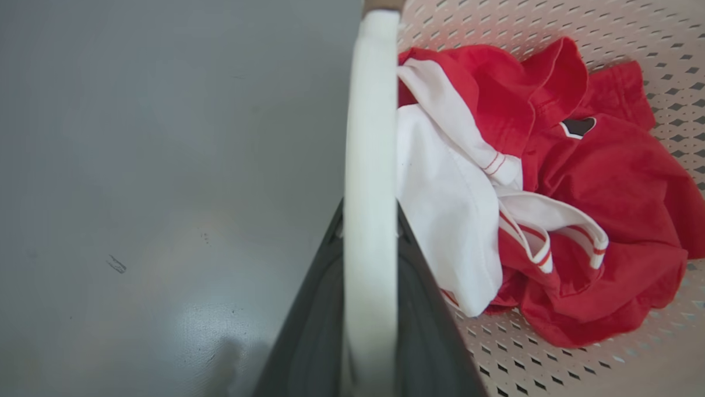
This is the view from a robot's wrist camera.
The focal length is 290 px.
How far from the camera would you say the spot at pixel (45,73) is, in centimeters? Leave out the unit.
29.4
Am I right that the spot at pixel (567,6) is closer to the camera than the spot at pixel (176,24), or not?
Yes
Nearer to camera: the spot at pixel (550,214), or the spot at pixel (133,298)?
spot at pixel (550,214)
Checking: how far is the spot at pixel (603,80) from my camera right now, in centimeters? Leave out the unit.
20.1
what depth is the spot at pixel (168,379) at
In centimeters, please. Leave out the unit.
32.2
Distance between the spot at pixel (176,24) and the spot at pixel (168,379) please
In centimeters, please. Leave out the unit.
40.9
The spot at pixel (567,6) and the spot at pixel (133,298): distance, in centimeters? Leave out the unit.
48.3
